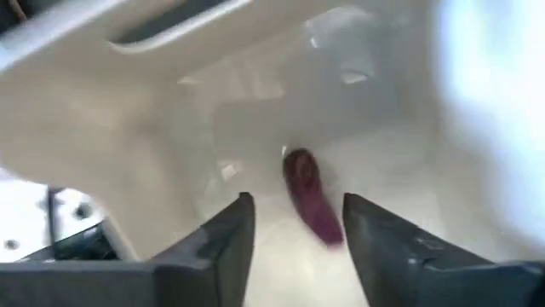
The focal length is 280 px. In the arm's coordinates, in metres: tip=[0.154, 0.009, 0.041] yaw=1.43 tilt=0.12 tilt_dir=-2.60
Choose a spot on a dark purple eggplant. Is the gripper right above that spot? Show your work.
Dark purple eggplant: pixel (308, 203)
Spot straight below the gripper: (299, 167)
Error right in the image ≈ 0.006 m
Error up in the image ≈ -0.021 m
Image right, in the arm's axes = (cos(yaw), sin(yaw)) = (cos(1.43), sin(1.43)) = (0.140, 0.990)
Image up, in the arm's axes = (-sin(yaw), cos(yaw)) = (-0.990, 0.140)
Move = error right × image right + error up × image up = 0.006 × (0.140, 0.990) + (-0.021) × (-0.990, 0.140) = (0.022, 0.003) m
New position = tip + move = (0.154, 0.009) + (0.022, 0.003) = (0.176, 0.012) m
Length of the move = √(0.022² + 0.003²) = 0.022 m
Lined up (within 0.02 m)? 0.022 ≥ 0.02, so no
